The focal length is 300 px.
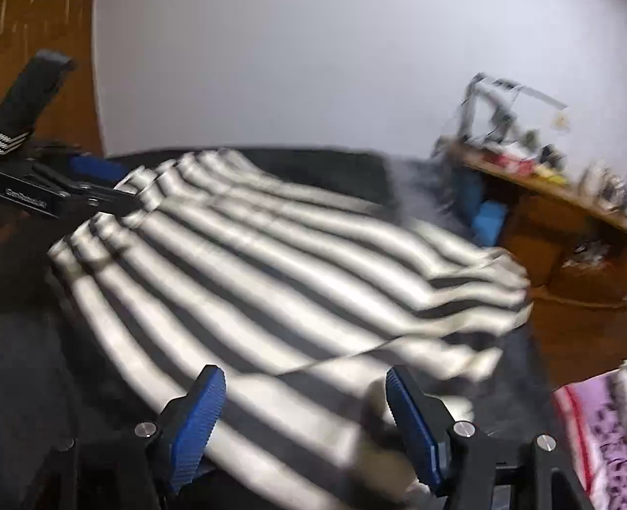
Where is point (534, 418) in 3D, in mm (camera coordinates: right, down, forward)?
(141, 96, 130)

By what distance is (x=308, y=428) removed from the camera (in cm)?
11.8

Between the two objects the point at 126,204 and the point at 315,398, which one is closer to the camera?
the point at 315,398

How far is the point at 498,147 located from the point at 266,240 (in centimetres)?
152.1

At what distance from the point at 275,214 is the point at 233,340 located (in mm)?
126

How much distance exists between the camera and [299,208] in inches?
10.29

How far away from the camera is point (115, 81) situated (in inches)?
53.75

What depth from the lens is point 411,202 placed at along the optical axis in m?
0.36

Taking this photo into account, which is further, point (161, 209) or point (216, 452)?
point (161, 209)

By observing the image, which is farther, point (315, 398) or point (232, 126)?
point (232, 126)

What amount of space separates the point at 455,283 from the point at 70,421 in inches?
10.08

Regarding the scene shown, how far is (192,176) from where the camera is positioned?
0.34m

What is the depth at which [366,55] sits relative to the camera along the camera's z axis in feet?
4.27

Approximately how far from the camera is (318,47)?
129.7cm

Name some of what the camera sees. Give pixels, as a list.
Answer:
- wooden door [44,15]

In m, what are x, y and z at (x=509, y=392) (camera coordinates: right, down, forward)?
(0.127, 0.083, 0.148)

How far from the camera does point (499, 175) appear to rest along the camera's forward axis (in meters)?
1.12

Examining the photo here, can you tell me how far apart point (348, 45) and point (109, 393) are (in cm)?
166.7
